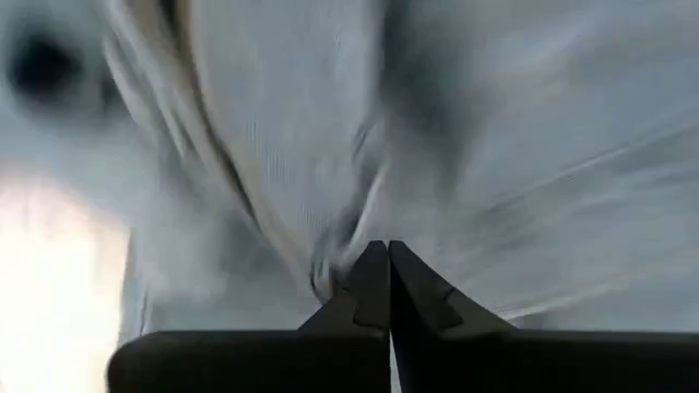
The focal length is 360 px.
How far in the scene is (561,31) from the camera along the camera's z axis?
0.445ft

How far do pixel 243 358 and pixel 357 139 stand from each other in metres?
0.118

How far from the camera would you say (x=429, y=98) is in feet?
0.473

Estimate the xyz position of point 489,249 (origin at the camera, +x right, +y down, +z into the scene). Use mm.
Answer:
(62, 23, 158)

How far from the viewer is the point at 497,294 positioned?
161mm

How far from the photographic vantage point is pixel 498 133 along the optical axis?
0.481ft

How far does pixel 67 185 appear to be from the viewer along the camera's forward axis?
150 millimetres

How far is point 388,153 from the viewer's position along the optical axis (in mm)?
147

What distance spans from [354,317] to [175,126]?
4.57 inches

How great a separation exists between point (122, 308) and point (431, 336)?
15.0cm

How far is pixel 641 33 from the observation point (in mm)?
135

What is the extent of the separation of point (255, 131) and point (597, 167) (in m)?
0.144

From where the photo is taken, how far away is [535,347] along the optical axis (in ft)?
0.114

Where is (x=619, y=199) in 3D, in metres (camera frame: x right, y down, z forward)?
(0.117, 0.000, 0.153)

